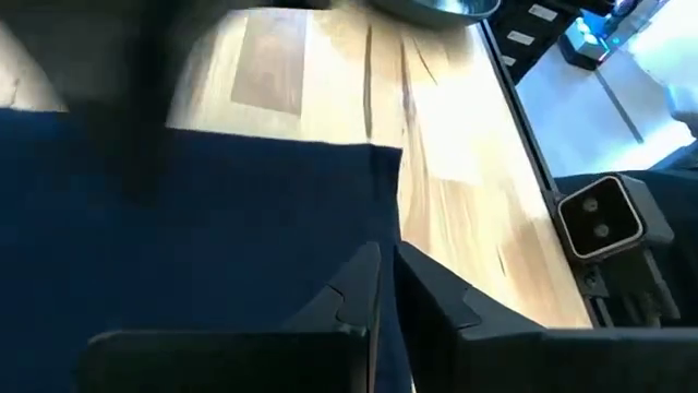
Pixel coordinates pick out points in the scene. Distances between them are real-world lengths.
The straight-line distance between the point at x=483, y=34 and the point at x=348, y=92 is 0.21 m.
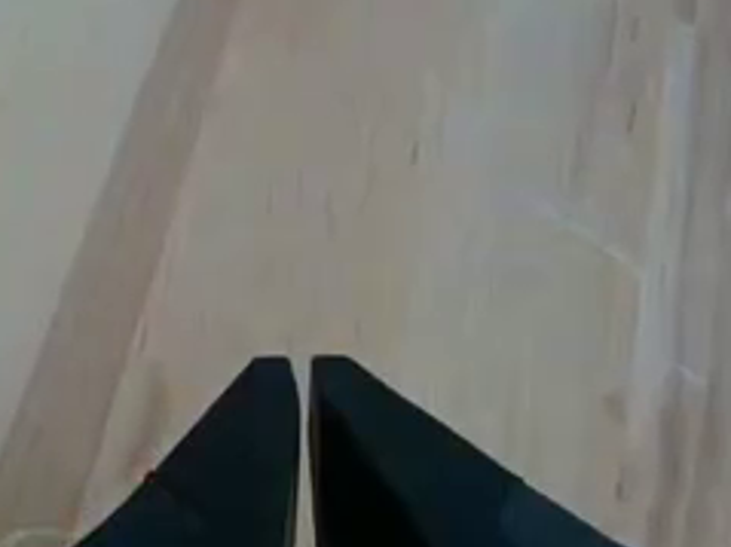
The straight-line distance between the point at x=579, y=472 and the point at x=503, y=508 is 0.11 m.
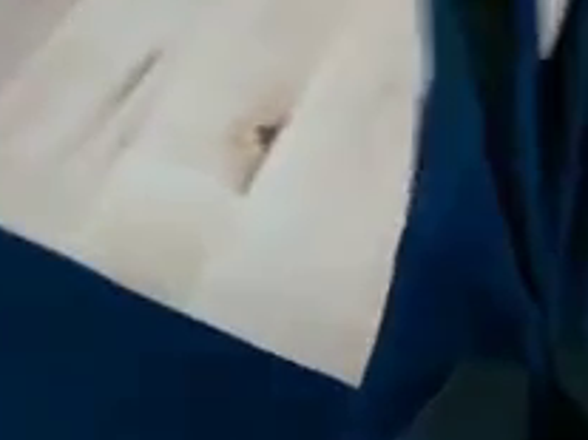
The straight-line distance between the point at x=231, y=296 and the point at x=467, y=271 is 0.21 m.
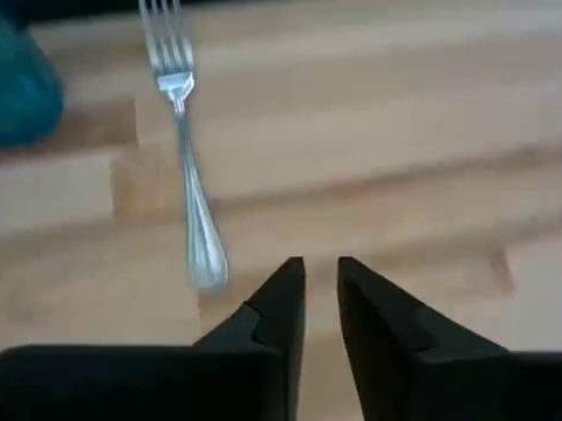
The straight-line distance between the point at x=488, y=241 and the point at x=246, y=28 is 0.21 m.
